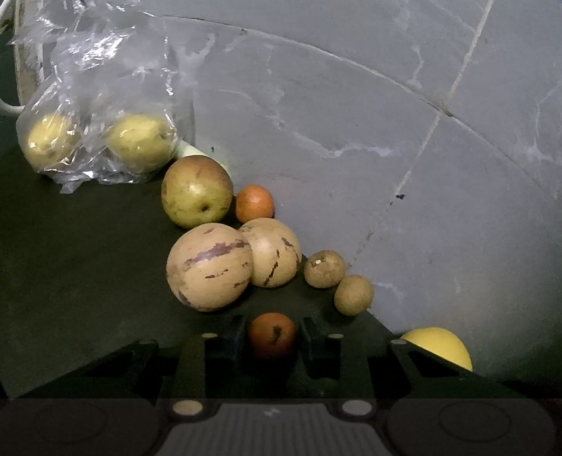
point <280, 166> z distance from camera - 20.5 cm
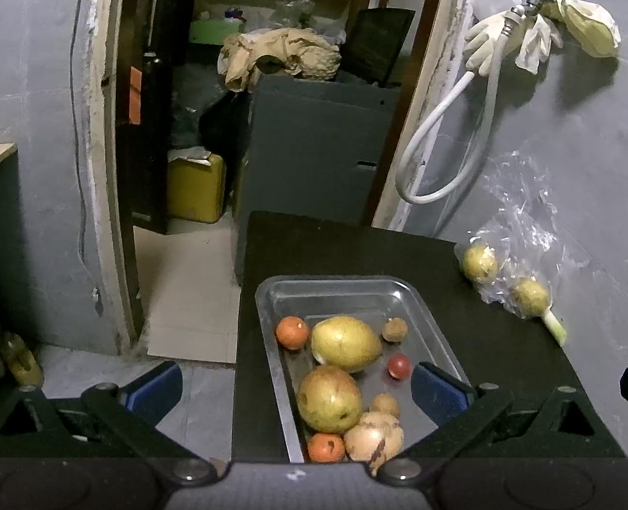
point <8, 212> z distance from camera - 69.1 cm
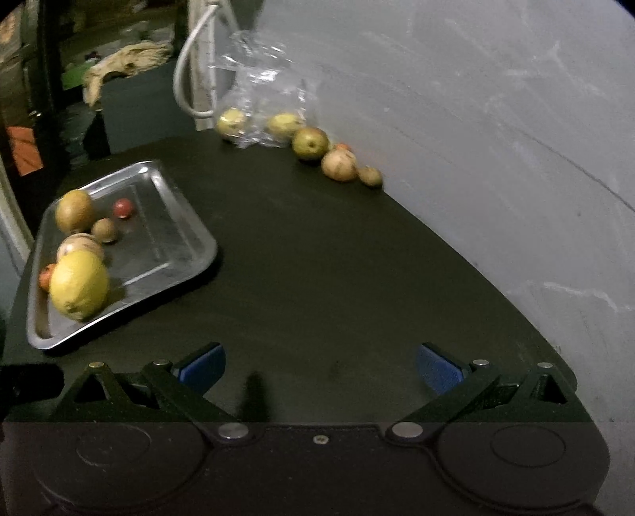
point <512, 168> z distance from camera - 20.6 cm
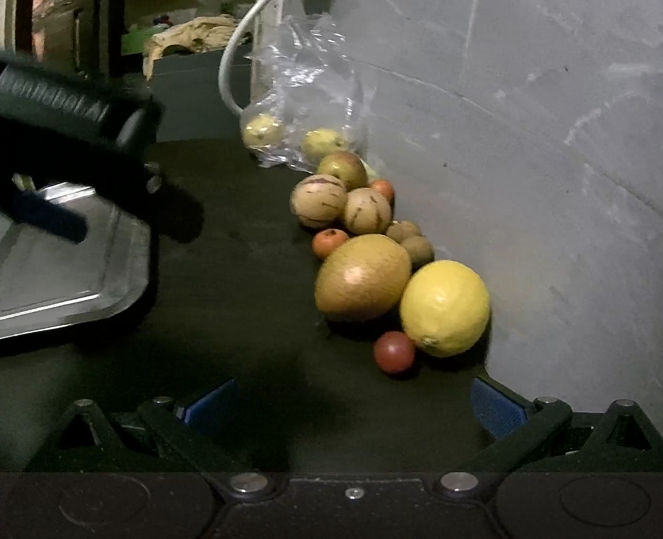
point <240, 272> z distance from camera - 27.4 cm
